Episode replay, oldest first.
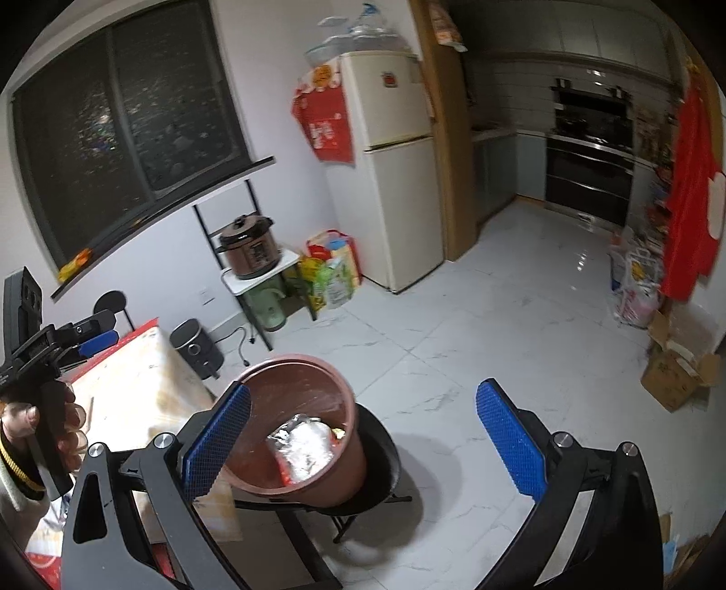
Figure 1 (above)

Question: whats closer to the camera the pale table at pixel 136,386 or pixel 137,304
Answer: the pale table at pixel 136,386

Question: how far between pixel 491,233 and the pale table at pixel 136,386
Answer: approximately 2.38 m

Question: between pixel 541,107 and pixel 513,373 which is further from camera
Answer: pixel 541,107

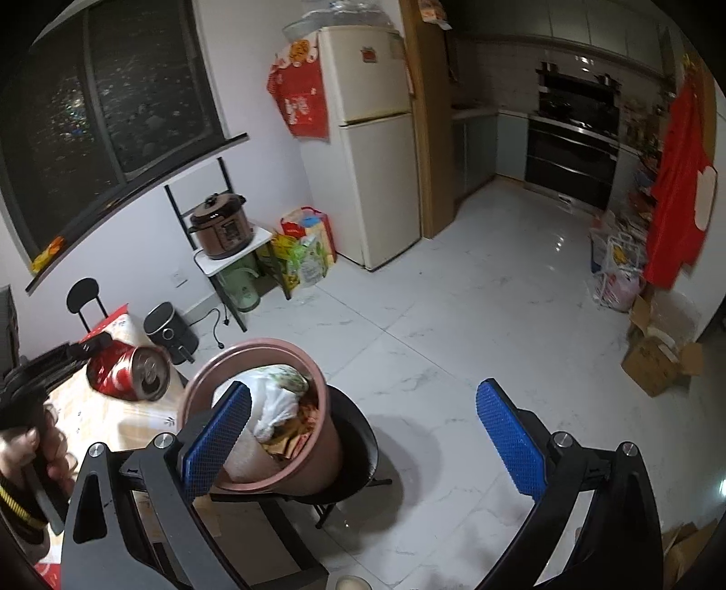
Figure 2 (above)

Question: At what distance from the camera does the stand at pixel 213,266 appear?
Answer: approximately 1.21 m

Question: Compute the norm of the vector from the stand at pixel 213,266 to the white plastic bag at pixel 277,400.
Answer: approximately 1.08 m

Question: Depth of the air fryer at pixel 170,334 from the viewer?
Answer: approximately 1.26 m

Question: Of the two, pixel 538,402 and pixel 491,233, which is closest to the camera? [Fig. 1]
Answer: pixel 538,402

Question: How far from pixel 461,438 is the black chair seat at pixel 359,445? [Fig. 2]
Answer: approximately 0.55 m

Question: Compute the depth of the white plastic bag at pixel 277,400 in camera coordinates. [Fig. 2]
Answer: approximately 0.37 m

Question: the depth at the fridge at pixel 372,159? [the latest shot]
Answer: approximately 1.26 m

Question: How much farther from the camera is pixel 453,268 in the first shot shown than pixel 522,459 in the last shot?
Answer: 1.73 m

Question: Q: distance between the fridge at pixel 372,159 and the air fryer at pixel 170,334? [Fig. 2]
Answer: approximately 1.41 m

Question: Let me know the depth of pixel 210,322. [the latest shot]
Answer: approximately 1.57 m

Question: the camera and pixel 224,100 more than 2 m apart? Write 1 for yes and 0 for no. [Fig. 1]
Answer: 0

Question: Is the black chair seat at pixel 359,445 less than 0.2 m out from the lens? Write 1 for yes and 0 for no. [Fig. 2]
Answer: 0

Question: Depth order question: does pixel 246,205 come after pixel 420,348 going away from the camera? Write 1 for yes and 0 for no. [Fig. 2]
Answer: 1

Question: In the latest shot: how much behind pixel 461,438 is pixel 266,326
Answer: approximately 0.57 m

